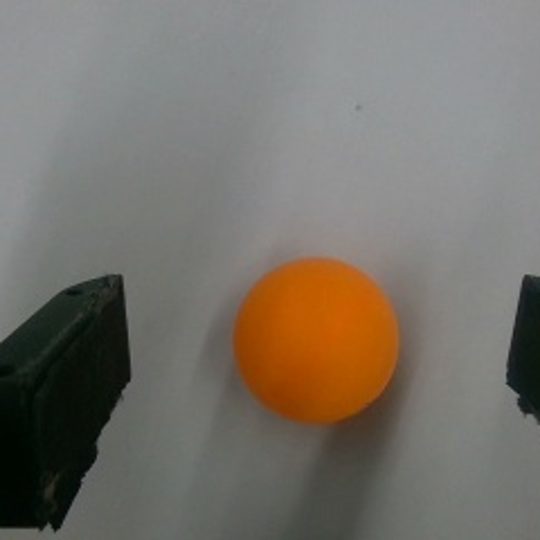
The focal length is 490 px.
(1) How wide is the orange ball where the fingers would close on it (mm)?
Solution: Somewhere near 42 mm.
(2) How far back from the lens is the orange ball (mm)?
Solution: Estimated at 114 mm.
